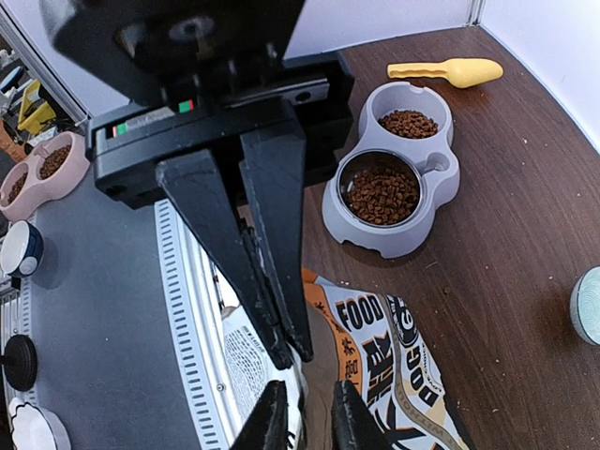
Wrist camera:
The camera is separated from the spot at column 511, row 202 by 42.5 centimetres.
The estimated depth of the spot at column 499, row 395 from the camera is 31.7 centimetres.
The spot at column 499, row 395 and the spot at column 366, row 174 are 35.8 centimetres apart.
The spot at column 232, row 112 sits 10.0 centimetres from the camera.
